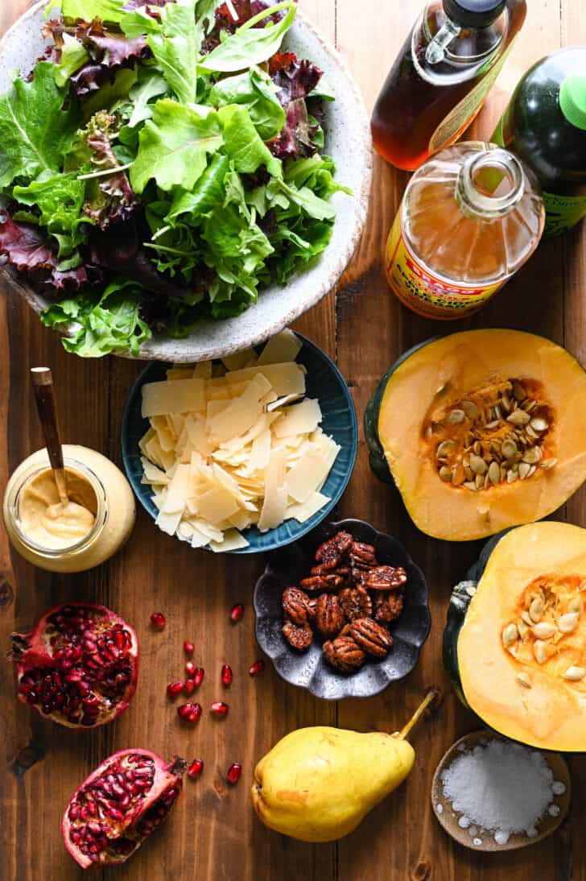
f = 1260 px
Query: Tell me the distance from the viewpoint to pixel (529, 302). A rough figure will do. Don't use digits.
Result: Seventy-nine centimetres
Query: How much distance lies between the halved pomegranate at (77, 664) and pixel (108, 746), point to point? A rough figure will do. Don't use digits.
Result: Six centimetres
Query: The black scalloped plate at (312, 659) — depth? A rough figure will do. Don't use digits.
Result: Seventy-six centimetres
